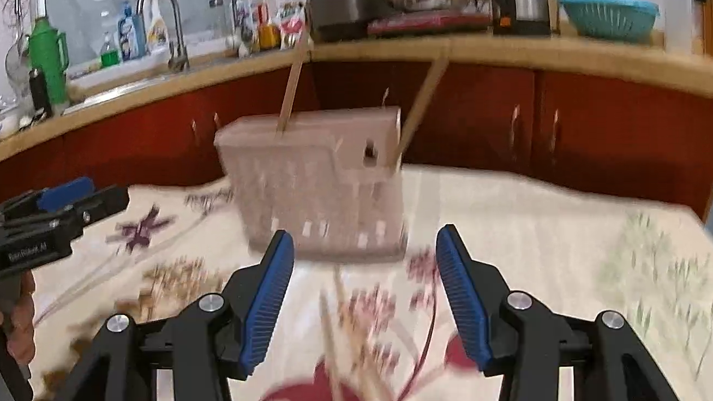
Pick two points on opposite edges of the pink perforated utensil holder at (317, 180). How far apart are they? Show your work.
Real span ≈ 15.5 cm
Edges: (306, 112), (313, 257)
Span in the image = √((313 − 306)² + (257 − 112)²) = 145 px
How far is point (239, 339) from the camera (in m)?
0.07
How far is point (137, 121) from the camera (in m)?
0.71
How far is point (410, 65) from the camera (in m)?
0.74
